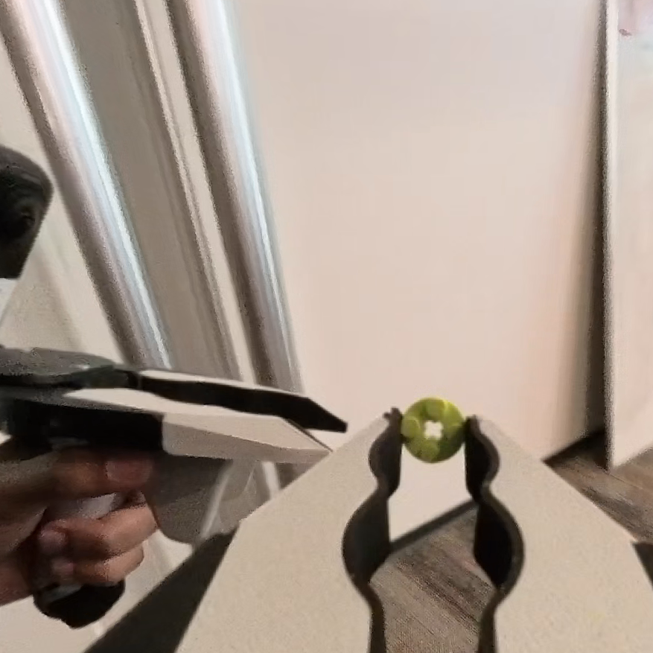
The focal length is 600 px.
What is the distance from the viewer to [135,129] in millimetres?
1191

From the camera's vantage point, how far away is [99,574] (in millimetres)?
266

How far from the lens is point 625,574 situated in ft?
0.245

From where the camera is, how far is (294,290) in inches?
57.97

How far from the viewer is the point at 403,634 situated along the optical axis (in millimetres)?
1519

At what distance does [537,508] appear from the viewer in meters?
0.092

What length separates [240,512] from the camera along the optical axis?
74.7cm

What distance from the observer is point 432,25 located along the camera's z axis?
1.544 m

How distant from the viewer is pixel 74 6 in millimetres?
1131
